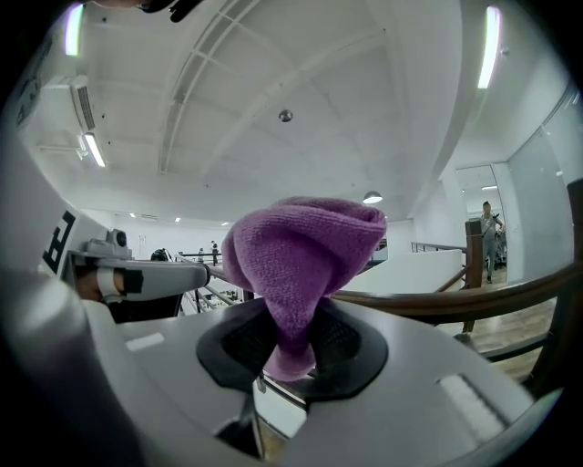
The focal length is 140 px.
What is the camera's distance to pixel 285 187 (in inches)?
202.32

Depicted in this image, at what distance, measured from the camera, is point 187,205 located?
3795 mm

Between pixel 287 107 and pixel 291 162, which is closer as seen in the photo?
pixel 287 107

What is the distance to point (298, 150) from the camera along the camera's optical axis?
326.4 centimetres

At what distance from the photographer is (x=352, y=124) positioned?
239.4cm

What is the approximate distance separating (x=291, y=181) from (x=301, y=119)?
2.434 meters

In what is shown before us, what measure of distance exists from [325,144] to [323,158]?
0.508m

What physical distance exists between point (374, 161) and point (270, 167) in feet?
10.305

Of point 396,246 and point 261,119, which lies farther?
point 396,246

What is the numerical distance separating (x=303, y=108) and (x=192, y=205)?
14.022 feet

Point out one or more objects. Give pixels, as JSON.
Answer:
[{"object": "handrail", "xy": [438, 300]}, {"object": "purple cloth", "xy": [301, 252]}]

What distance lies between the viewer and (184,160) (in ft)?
9.640

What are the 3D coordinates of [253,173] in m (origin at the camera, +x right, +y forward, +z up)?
(-1.297, 4.198, 1.799)

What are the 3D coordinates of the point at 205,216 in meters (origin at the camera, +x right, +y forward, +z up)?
(-3.092, 4.322, 0.432)

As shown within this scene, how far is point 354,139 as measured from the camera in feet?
9.155

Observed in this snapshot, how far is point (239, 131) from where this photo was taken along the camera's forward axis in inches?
97.53

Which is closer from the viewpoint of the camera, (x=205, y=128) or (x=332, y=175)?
(x=205, y=128)

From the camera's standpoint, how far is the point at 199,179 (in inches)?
152.26
